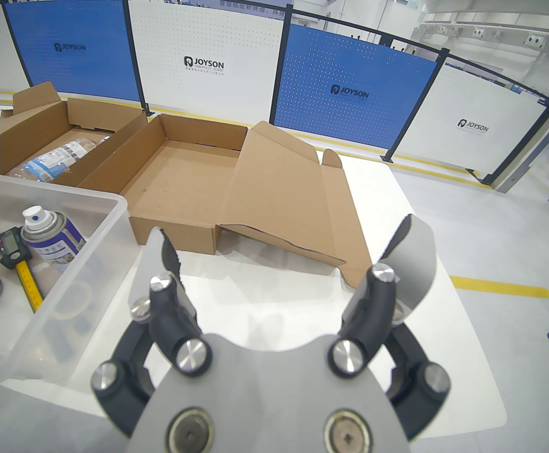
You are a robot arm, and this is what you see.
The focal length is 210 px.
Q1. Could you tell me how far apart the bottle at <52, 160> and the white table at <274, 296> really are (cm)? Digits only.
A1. 42

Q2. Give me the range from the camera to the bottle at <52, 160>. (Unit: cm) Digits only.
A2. 31

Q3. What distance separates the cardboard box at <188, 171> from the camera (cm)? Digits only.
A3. 44

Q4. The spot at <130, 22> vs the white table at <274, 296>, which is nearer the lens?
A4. white table at <274, 296>

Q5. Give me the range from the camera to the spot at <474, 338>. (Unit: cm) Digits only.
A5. 29

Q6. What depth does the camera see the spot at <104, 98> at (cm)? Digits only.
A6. 233

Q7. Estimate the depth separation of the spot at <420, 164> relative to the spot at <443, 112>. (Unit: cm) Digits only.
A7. 45

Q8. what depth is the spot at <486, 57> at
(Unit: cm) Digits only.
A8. 218

